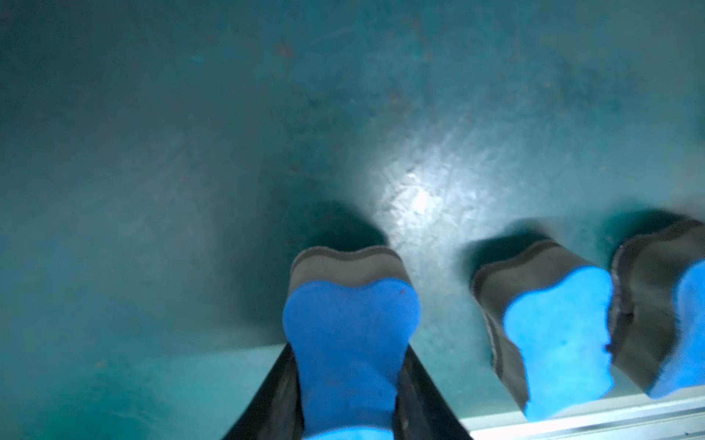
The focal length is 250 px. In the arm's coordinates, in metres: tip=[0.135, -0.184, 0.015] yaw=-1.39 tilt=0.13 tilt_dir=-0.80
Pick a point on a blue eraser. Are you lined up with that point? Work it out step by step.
Blue eraser: pixel (350, 334)
Going straight down, the gripper lands at: (349, 352)
Offset right in the picture ≈ -0.002 m
Offset up in the picture ≈ 0.025 m
Picture right, in the arm's axes = (cos(yaw), sin(yaw)) = (cos(-1.39), sin(-1.39)) = (0.180, -0.984)
Picture up, in the arm's axes = (-sin(yaw), cos(yaw)) = (0.984, 0.180)
Move = offset right × picture right + offset up × picture up = -0.002 × (0.180, -0.984) + 0.025 × (0.984, 0.180) = (0.024, 0.006) m
Goal = tip + move = (0.135, -0.184) + (0.024, 0.006) = (0.159, -0.178) m
Length of the move = √(0.024² + 0.006²) = 0.025 m
Lined up (within 0.02 m)? 0.025 ≥ 0.02, so no
